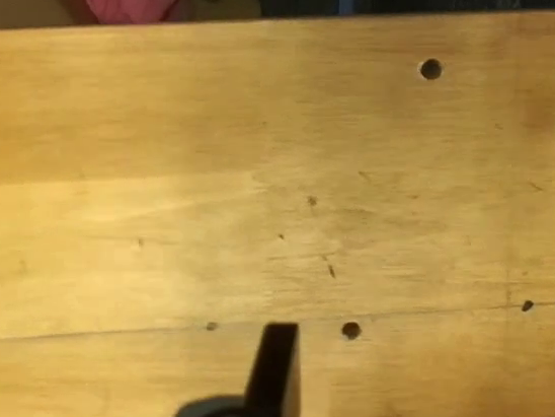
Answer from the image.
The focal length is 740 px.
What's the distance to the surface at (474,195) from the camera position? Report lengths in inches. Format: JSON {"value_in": 13.8}
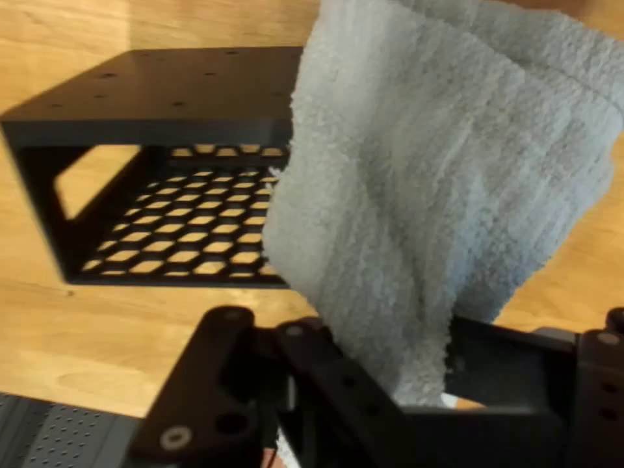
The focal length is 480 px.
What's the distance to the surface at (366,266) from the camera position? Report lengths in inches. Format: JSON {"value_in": 5.1}
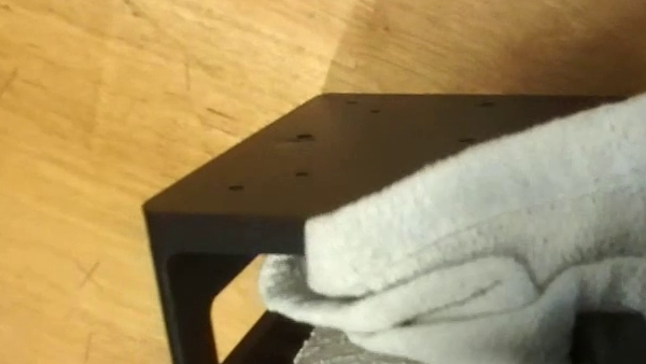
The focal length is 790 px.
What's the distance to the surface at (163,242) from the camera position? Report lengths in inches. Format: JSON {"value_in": 7.7}
